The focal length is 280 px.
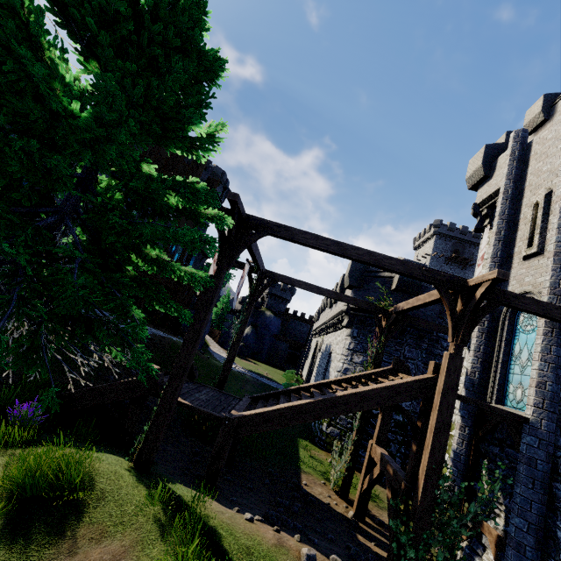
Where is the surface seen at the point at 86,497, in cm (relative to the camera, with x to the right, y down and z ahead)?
(-343, 383, 495)

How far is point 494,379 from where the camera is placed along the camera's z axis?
988cm

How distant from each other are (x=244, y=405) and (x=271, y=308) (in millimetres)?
53460

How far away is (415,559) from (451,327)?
4.88 m

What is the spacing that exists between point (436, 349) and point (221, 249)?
47.1 ft

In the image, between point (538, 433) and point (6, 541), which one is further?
point (538, 433)

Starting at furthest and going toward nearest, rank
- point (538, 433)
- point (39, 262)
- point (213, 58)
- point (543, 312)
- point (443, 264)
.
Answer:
point (443, 264) > point (538, 433) > point (543, 312) > point (213, 58) > point (39, 262)

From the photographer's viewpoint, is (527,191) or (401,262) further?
(527,191)

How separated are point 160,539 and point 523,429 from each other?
9.03 metres

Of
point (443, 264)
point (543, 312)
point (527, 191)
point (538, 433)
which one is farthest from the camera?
point (443, 264)

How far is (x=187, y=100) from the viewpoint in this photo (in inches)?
162

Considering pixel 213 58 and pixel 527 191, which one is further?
pixel 527 191

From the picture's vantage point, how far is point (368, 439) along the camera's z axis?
48.4 feet

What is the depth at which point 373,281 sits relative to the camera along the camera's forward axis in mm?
17406

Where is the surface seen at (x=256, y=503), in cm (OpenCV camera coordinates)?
(-68, 627, 788)

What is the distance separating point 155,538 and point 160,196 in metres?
5.51

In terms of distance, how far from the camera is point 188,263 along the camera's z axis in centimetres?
4006

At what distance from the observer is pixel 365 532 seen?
895 cm

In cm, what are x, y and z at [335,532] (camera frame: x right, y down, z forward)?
(157, 724, 805)

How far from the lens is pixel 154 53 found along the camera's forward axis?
13.7 feet

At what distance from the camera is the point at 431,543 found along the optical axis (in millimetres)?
5809

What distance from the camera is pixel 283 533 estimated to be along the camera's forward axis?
5828 millimetres

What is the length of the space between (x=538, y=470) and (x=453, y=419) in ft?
15.2
